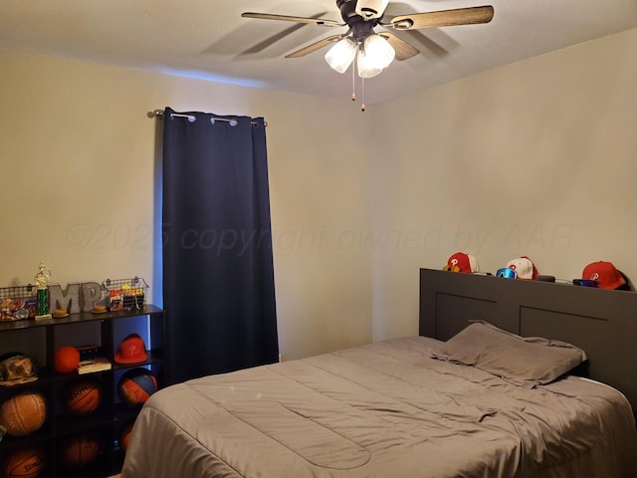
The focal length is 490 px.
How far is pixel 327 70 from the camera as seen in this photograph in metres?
3.34

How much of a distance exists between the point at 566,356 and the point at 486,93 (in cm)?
185

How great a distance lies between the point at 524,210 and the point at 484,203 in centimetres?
32

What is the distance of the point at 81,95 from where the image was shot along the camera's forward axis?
3119 millimetres

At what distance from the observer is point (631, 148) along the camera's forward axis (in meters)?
2.68

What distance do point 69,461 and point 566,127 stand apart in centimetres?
353

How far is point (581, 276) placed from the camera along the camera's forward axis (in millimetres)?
2928

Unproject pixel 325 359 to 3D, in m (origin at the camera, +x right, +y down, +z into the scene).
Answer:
(0.05, 0.73, 2.96)

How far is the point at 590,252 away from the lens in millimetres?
2879

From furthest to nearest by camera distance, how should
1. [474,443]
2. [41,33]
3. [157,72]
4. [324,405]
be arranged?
[157,72]
[41,33]
[324,405]
[474,443]

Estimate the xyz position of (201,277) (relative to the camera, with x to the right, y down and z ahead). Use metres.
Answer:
(-0.82, 0.27, 3.43)

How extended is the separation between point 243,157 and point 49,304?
1595mm

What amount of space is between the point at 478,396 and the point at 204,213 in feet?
7.01

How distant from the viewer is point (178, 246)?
3.35 meters

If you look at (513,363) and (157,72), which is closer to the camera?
(513,363)

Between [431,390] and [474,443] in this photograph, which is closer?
[474,443]

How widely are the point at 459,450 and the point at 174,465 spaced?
44.5 inches

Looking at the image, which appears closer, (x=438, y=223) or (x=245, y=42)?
(x=245, y=42)

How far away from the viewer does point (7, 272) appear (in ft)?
9.53

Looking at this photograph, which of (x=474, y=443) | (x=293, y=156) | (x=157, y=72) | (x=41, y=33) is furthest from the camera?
(x=293, y=156)

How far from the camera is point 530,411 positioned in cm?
216

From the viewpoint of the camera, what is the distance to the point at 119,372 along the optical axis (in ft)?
10.6

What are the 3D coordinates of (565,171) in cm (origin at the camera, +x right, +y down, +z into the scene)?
(151, -41, 298)
